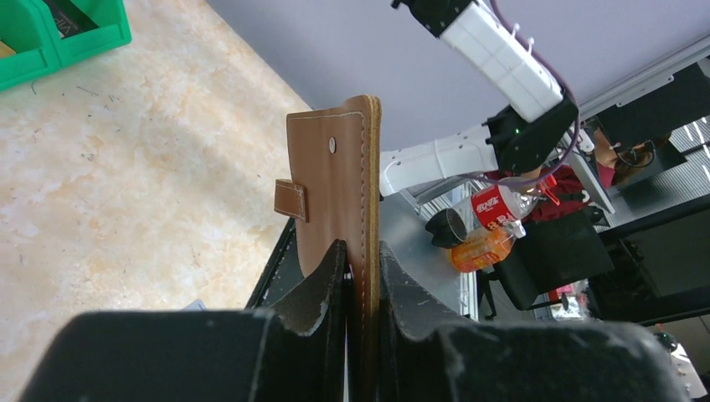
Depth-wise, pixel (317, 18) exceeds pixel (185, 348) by 74.7cm.
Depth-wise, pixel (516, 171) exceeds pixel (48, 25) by 13.8cm.
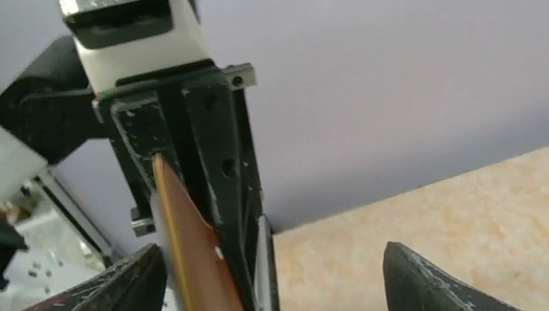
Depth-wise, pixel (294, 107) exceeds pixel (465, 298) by 61.0cm.
